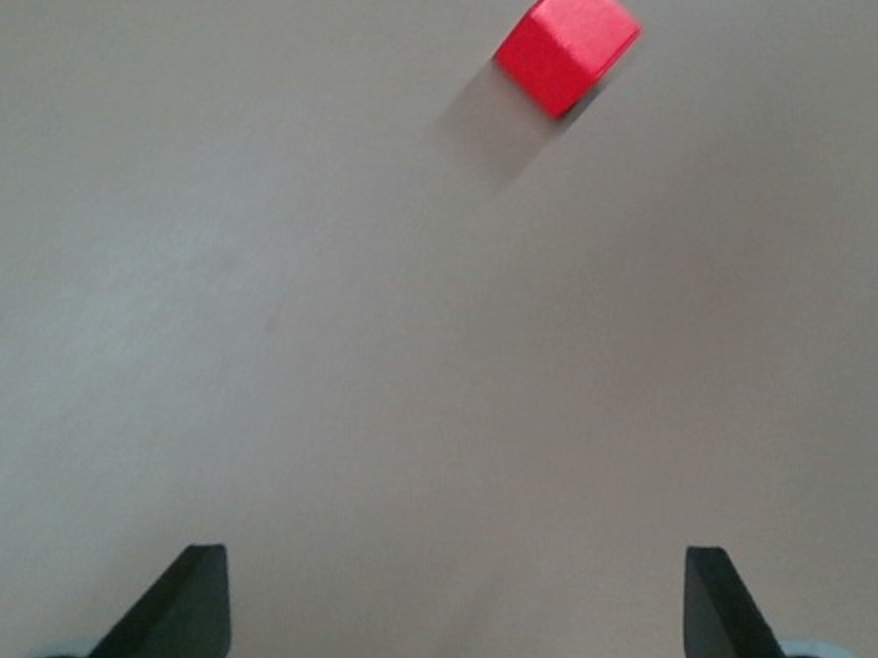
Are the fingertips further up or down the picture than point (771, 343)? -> down
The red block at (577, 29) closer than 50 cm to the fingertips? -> yes
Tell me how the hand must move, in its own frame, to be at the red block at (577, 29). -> 4.6 cm to the right, 16.6 cm up, 24.7 cm forward
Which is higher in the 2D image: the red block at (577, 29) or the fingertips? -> the red block at (577, 29)
